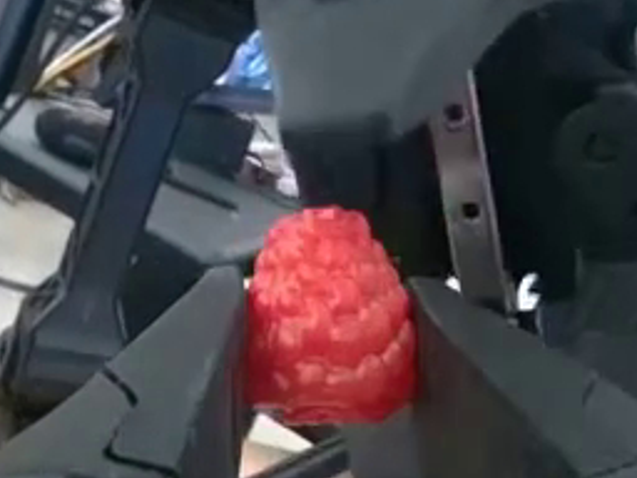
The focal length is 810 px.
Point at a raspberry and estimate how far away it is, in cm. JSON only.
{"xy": [327, 314], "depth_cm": 9.1}
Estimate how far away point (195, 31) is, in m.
0.521
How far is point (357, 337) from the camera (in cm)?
9.1
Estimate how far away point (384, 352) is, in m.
0.091
